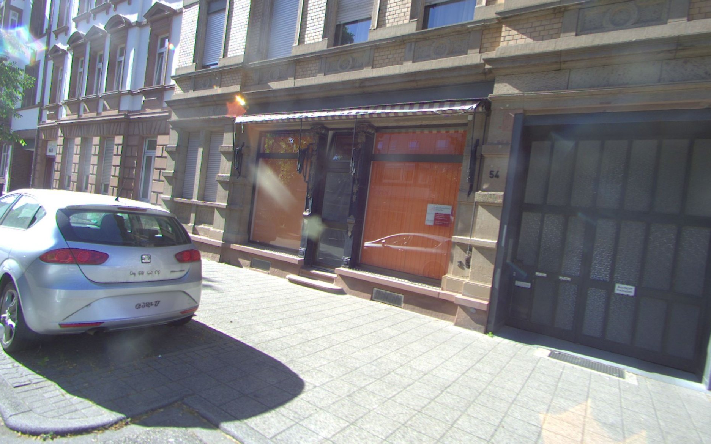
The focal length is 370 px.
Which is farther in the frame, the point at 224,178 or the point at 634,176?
the point at 224,178

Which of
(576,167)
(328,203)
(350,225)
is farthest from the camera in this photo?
(328,203)

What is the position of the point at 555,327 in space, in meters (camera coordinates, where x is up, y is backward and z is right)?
(-1.73, -6.32, 3.41)

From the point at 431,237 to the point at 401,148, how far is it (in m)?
1.94

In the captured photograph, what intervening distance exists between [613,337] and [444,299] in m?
2.66

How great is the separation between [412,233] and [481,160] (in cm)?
204

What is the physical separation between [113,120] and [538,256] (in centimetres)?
1518

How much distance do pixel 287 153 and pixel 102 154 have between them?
9.87 m

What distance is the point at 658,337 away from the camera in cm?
559

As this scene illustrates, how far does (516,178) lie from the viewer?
6160mm

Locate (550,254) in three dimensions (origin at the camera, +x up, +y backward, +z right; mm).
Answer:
(-538, -6483, 3379)

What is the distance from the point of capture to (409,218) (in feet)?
25.5

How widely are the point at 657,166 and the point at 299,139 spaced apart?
736cm

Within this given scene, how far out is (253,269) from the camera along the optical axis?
31.2ft

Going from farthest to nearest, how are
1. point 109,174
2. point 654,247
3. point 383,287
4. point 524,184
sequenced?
point 109,174, point 383,287, point 524,184, point 654,247

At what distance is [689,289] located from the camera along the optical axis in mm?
5449

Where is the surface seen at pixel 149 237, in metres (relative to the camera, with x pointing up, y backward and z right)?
(-0.15, -3.92, -2.15)

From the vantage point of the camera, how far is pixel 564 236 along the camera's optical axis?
252 inches

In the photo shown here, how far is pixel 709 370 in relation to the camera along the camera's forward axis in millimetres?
4768

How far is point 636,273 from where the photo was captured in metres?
5.80

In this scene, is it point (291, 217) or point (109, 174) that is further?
point (109, 174)

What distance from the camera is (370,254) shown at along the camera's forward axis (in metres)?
8.24

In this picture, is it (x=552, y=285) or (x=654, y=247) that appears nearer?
(x=654, y=247)
